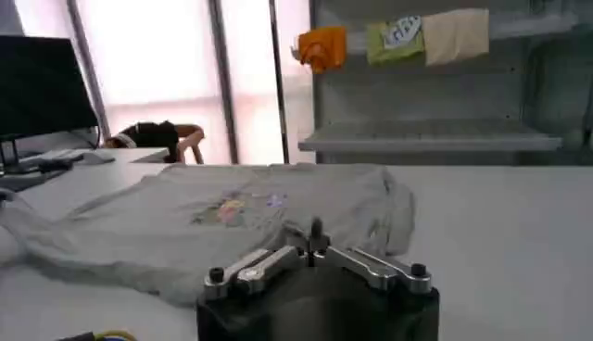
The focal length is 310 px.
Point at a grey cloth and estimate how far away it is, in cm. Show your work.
Position in the image: (145, 238)
Edge pixels: (43, 263), (407, 189)
Size in pixels = √((407 − 43)² + (263 − 189)²) = 371 px
True size ≈ 52.5 cm
Distance from the camera = focal length × true size ÷ size in pixels = 310 × 52.5 ÷ 371 = 43.9 cm
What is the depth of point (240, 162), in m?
2.131
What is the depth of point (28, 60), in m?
1.006
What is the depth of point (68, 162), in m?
0.924
